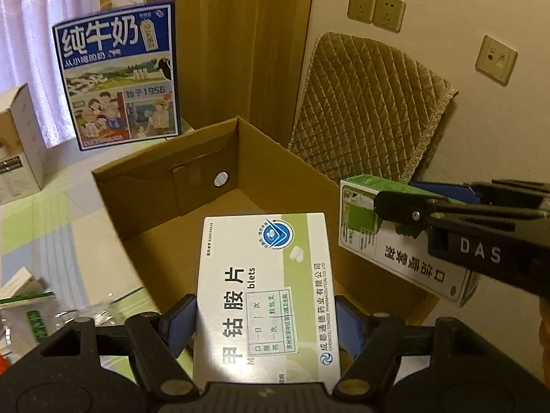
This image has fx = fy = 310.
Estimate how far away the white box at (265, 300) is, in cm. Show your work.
Actual size ≈ 6.7 cm
Edges: (198, 299), (334, 302)
Size in the image = √((334 − 198)² + (302 − 299)²) = 136 px
Depth = focal length × actual size / size in the image = 310 × 6.7 / 136 = 15.3 cm
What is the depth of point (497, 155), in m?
0.541
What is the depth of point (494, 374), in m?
0.053
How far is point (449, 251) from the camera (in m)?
0.114
